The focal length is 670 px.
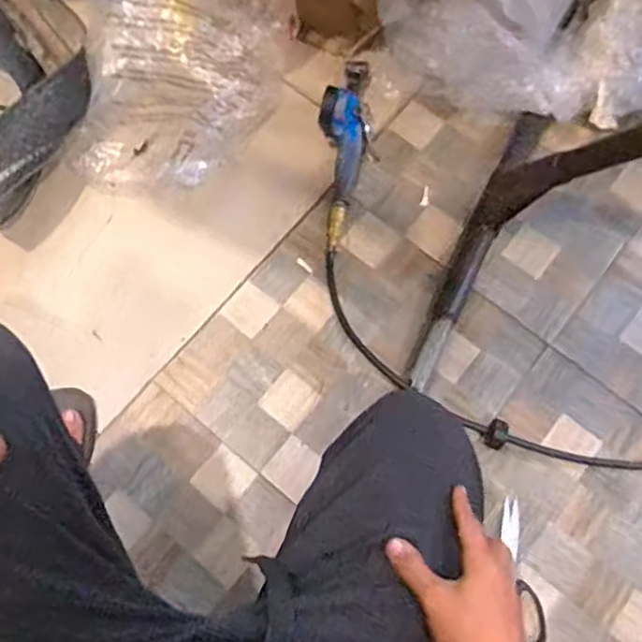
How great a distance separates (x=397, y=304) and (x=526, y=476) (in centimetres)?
29.6

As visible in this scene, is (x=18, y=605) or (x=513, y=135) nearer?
(x=18, y=605)

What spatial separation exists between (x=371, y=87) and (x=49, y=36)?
21.69 inches

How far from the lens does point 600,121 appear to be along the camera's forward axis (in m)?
1.05

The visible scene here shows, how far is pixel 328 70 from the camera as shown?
1.11m

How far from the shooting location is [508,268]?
3.293 ft

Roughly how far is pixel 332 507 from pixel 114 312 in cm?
52.6

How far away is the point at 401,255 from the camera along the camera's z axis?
1010mm

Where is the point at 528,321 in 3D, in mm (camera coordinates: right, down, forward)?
(300, 1, 976)

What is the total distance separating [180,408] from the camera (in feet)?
3.01

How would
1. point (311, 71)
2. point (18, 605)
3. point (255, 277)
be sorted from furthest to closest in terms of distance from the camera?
point (311, 71) > point (255, 277) > point (18, 605)

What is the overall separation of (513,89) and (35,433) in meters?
0.85

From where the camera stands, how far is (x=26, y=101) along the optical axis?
0.94 m

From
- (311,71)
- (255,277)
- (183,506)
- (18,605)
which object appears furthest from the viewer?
(311,71)

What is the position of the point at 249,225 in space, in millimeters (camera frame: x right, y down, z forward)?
(-110, -148, 1038)

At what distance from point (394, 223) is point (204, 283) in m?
0.30

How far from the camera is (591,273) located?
3.279 ft

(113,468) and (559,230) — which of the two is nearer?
(113,468)

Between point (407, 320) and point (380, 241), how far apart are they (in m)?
0.13

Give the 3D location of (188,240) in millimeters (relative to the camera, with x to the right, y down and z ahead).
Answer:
(-204, -125, 1037)

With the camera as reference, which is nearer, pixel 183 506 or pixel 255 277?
pixel 183 506

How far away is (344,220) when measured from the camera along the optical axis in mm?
1006

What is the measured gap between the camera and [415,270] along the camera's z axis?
3.291 feet
